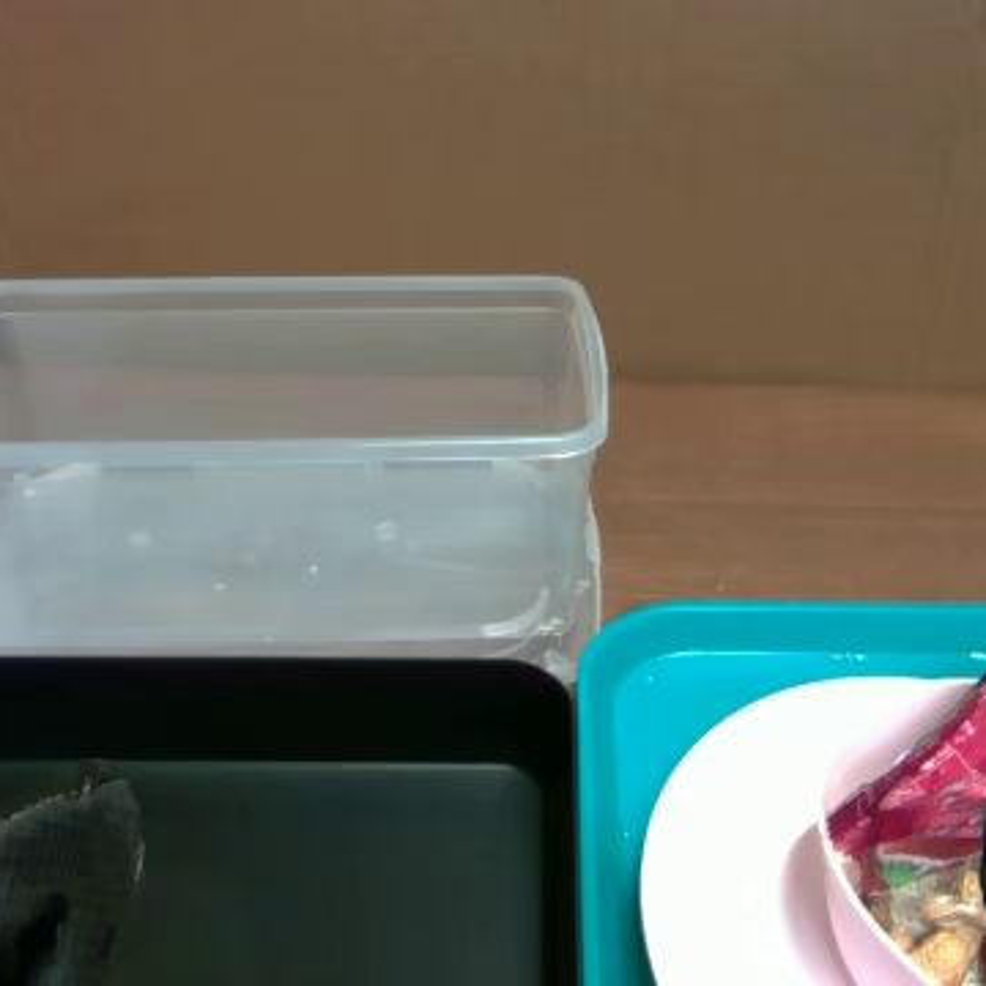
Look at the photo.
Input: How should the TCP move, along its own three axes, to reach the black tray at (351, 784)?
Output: 73 millimeters left, 151 millimeters down and 159 millimeters forward
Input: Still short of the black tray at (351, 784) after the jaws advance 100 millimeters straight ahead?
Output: Yep
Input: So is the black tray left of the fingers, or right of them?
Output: Left
